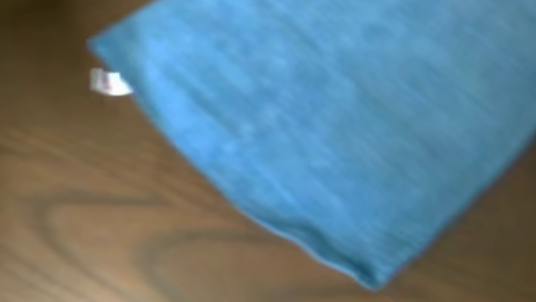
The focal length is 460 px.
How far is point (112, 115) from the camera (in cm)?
36.5
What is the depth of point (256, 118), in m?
0.353
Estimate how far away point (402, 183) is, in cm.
33.5
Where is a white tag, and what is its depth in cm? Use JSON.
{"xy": [107, 83], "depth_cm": 37.2}
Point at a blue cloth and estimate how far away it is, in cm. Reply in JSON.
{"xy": [351, 72], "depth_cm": 35.9}
